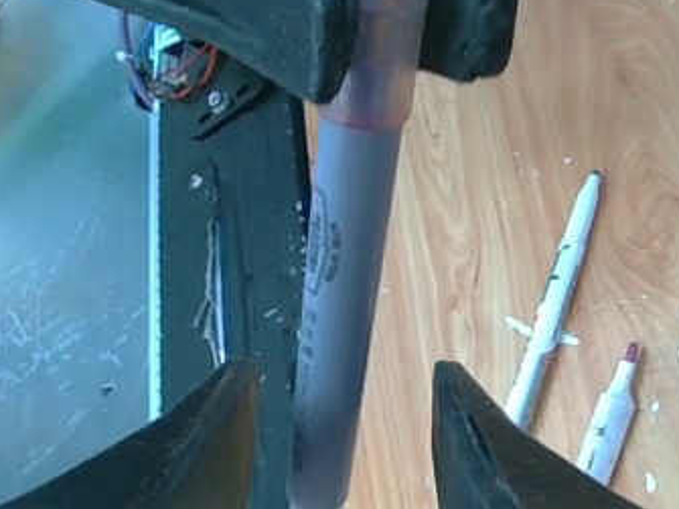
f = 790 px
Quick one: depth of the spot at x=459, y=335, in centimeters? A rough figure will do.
Approximately 33 cm.
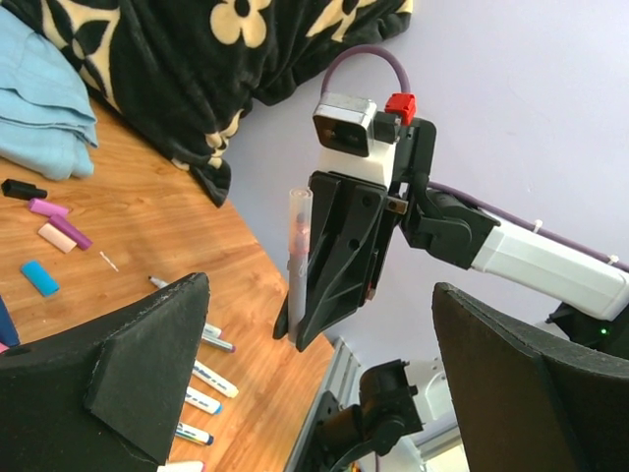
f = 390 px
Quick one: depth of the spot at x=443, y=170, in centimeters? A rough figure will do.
Approximately 74 cm.
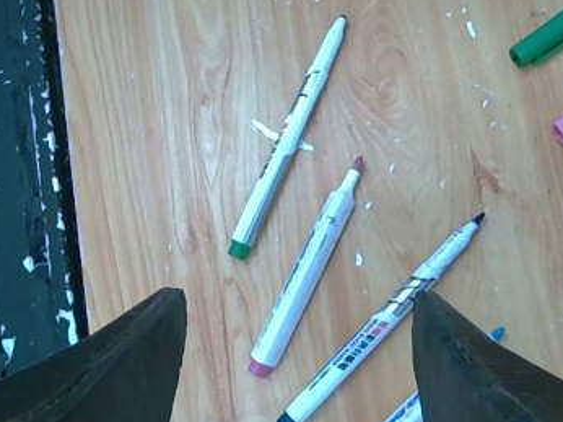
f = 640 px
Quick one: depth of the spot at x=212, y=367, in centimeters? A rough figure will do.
Approximately 30 cm.
